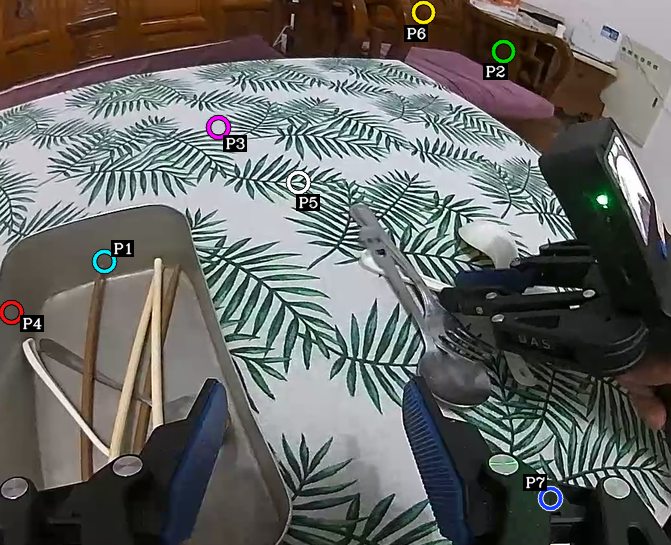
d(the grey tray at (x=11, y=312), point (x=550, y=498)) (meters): 0.260
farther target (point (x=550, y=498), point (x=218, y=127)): point (x=218, y=127)
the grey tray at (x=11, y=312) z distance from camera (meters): 0.178
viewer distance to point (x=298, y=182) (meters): 0.364
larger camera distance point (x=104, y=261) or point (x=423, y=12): point (x=423, y=12)
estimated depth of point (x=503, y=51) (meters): 1.264
